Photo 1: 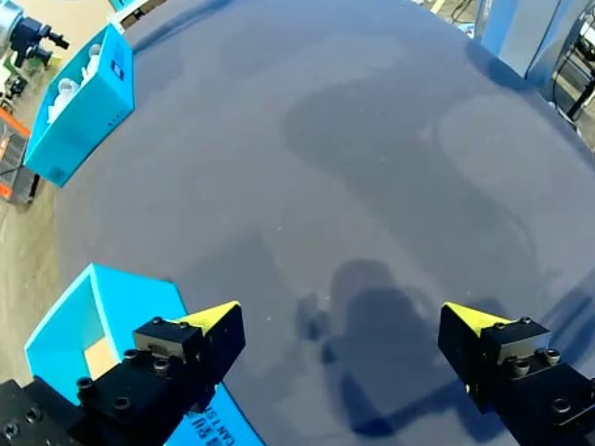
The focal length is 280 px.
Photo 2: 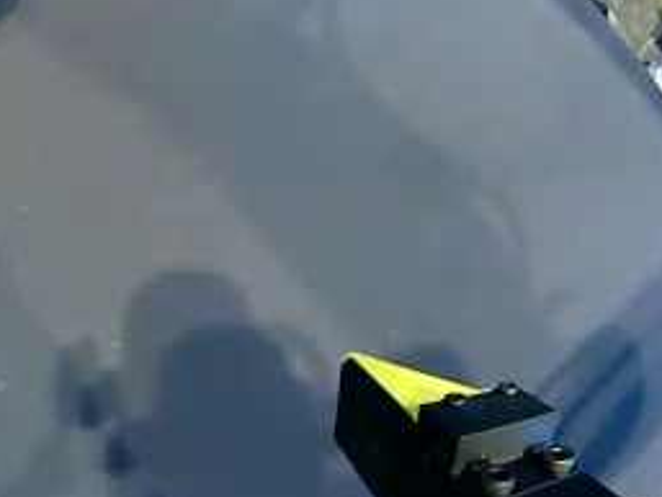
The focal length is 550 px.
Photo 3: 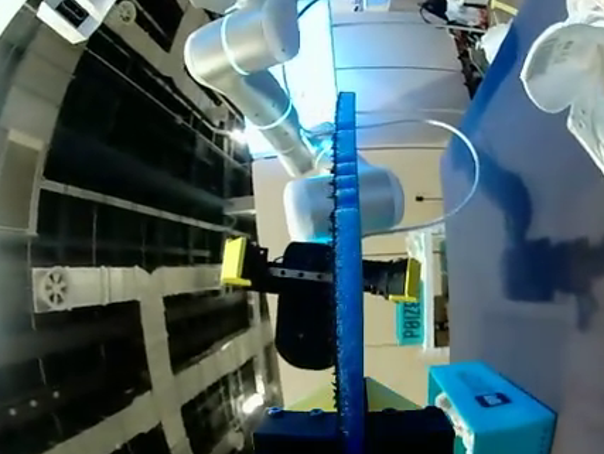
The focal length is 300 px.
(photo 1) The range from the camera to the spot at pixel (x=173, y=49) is 55.3 cm.
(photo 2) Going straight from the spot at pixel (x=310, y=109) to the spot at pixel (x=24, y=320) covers 21.5 cm.
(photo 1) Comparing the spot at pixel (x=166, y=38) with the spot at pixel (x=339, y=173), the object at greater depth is the spot at pixel (x=166, y=38).
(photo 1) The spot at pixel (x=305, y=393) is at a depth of 27.2 cm.
